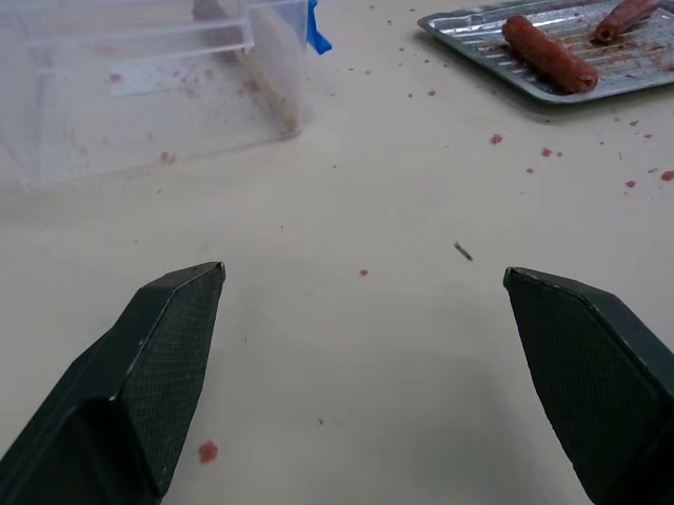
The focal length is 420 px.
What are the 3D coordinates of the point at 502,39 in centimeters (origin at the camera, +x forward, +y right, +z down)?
(30.4, 12.4, -16.0)

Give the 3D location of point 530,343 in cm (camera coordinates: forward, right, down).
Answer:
(9.1, 4.3, 2.0)

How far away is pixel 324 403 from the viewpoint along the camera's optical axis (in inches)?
4.58

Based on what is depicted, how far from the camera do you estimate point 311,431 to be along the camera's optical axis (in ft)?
0.364

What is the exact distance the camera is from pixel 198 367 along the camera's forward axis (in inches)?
3.37

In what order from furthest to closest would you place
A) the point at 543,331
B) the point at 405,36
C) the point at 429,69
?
the point at 405,36, the point at 429,69, the point at 543,331

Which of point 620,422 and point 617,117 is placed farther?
point 617,117

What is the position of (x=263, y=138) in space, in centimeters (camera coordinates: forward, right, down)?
(22.0, -3.8, -6.2)

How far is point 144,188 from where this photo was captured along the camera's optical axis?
0.631 ft

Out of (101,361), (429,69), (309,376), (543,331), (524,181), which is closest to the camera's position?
(101,361)

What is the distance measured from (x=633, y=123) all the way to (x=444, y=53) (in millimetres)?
134

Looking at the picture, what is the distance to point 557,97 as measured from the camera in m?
0.232

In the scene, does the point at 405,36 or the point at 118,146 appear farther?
the point at 405,36

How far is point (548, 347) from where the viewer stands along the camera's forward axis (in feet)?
0.273

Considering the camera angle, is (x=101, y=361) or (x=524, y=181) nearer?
(x=101, y=361)

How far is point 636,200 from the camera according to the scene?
7.05 inches

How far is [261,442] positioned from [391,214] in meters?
0.101

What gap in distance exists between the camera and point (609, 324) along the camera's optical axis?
6.7 centimetres

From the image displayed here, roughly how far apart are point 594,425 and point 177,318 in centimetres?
7.4

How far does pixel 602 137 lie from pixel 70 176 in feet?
0.879

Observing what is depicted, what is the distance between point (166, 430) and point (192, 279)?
0.093ft

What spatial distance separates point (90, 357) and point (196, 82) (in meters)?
0.178

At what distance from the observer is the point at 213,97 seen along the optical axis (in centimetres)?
21.1
